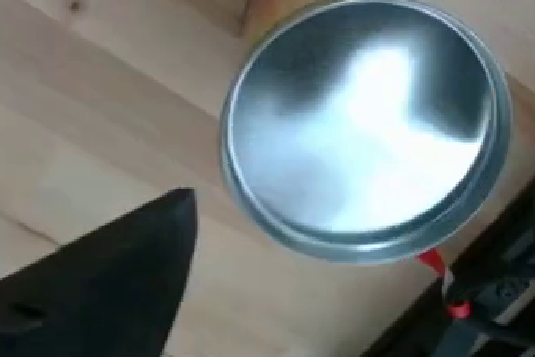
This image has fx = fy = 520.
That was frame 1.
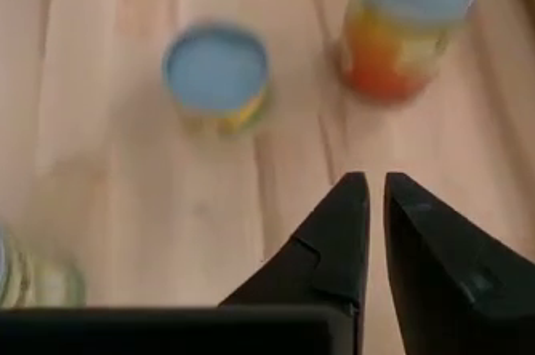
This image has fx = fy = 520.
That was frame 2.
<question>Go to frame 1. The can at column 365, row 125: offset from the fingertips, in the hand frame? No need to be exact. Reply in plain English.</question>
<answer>I can touch the can at column 365, row 125 with my fingertips by moving 0 centimetres to the left, 1 centimetre up and 2 centimetres forward.</answer>
